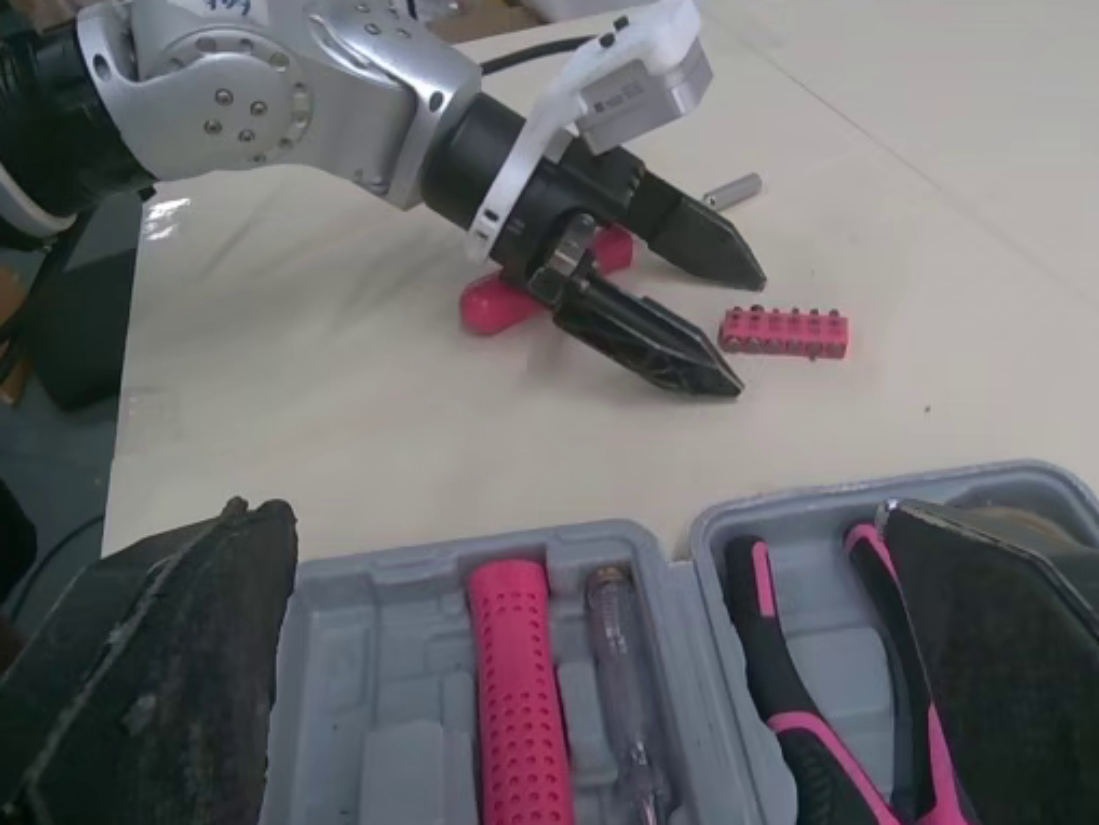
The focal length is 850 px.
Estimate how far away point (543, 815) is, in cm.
19.9
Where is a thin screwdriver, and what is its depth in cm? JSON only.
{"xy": [609, 597], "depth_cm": 24.5}
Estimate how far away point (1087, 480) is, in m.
0.271
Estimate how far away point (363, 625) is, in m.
0.258
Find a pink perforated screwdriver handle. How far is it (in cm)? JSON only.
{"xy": [530, 810], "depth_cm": 19.9}
